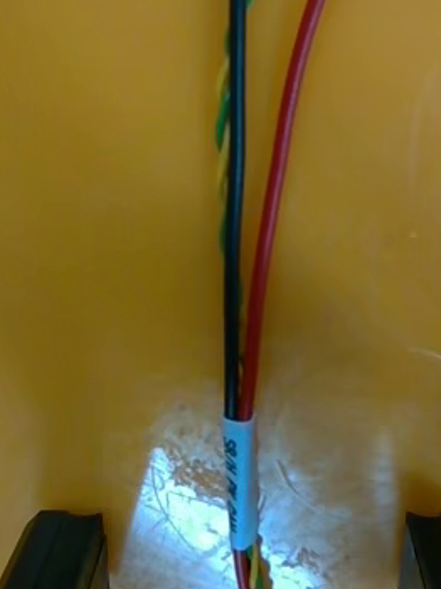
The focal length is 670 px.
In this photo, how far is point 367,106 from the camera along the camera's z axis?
7.6 cm

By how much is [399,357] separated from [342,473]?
0.021 metres

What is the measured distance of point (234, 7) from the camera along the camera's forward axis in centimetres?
7.1

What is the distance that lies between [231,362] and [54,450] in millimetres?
31

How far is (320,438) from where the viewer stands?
0.325ft

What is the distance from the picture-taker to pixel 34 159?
0.081 m

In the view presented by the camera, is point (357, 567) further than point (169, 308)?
Yes

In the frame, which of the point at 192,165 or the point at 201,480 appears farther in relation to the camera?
the point at 201,480

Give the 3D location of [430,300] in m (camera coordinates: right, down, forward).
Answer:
(0.028, 0.001, 0.087)

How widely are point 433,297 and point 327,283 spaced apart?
14mm

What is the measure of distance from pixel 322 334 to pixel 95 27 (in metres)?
0.049

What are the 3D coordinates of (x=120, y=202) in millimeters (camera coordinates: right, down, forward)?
(-12, -12, 83)

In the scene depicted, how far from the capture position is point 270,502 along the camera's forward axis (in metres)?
0.105

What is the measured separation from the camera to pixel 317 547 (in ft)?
0.357

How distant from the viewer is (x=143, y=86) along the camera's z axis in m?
0.076

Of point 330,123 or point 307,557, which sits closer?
point 330,123

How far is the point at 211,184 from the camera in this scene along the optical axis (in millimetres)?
81

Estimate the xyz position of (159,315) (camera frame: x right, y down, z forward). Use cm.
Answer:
(-0.8, 0.3, 9.1)

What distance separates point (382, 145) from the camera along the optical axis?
0.256ft

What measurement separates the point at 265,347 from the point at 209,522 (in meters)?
0.033
